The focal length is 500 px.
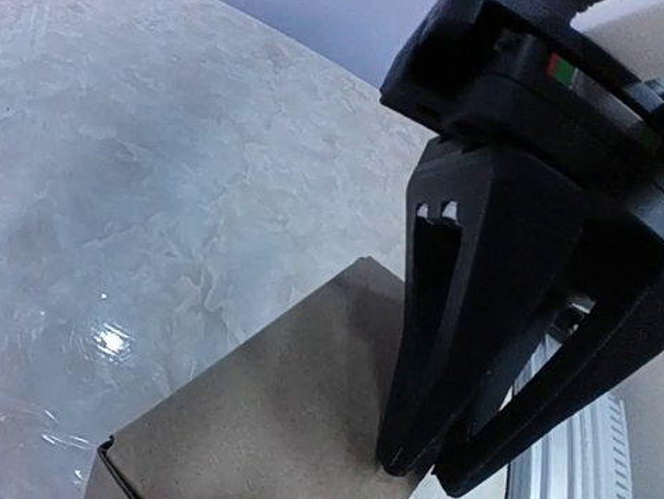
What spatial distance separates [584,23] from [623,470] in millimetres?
390

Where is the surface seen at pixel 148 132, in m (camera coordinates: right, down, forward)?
(-0.123, -0.081, 0.314)

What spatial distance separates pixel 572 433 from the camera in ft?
1.080

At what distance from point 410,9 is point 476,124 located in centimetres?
54.6

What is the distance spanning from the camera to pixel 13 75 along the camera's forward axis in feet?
0.942

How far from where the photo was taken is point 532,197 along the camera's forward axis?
82 mm

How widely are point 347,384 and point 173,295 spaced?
0.466 ft

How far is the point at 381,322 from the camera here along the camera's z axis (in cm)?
15.1

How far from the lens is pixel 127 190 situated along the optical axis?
0.895 ft

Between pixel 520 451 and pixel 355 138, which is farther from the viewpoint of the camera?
pixel 355 138

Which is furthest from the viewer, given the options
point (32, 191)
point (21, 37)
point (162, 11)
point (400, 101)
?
point (162, 11)

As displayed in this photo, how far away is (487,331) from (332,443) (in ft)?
0.164

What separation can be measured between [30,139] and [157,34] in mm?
199

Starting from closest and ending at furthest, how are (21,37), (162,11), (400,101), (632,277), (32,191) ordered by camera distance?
1. (632,277)
2. (400,101)
3. (32,191)
4. (21,37)
5. (162,11)

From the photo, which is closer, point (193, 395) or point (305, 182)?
point (193, 395)

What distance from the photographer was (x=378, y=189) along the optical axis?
40.6 centimetres

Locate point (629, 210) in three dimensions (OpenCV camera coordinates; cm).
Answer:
(5.5, -0.8, 8.0)

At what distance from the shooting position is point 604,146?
0.263 feet

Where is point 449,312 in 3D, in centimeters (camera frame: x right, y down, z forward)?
(2.4, 1.2, 9.6)

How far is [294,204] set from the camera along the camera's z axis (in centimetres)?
33.9

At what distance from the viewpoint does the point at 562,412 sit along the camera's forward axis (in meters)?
0.097

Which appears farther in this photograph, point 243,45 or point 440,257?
point 243,45

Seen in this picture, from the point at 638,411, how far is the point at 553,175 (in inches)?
17.49
